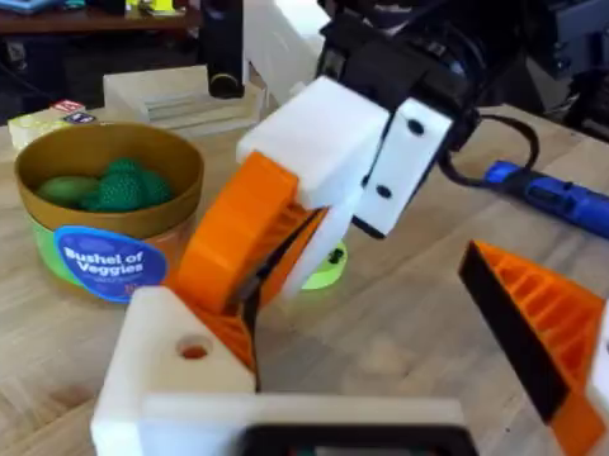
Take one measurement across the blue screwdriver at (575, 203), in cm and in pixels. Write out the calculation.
Physical span ≈ 4.3 cm
Endpoints: (569, 222), (581, 187)
Span in the image = √((581 - 569)² + (222 - 187)²) = 37 px
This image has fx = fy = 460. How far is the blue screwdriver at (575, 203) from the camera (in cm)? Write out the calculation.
Distance from the camera = focal length · physical span / span in the image = 460 · 4.3 / 37 = 53.5 cm
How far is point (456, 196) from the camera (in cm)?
58.2
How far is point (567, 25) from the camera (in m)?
0.205
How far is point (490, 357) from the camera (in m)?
0.376
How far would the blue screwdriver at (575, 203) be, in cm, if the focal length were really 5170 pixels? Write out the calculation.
Distance from the camera = focal length · physical span / span in the image = 5170 · 4.3 / 37 = 600.8 cm
